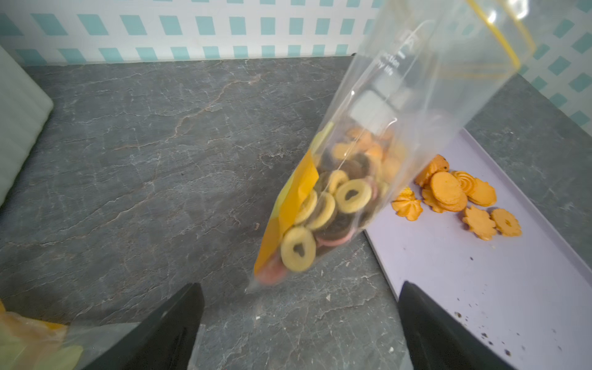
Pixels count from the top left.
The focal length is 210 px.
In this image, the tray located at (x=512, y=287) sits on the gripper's right.
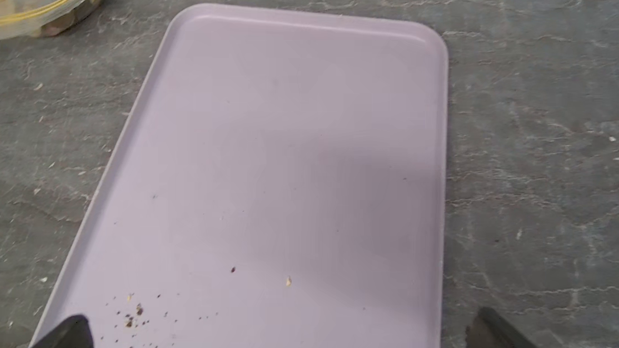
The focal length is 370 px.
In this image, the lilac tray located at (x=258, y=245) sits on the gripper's left.
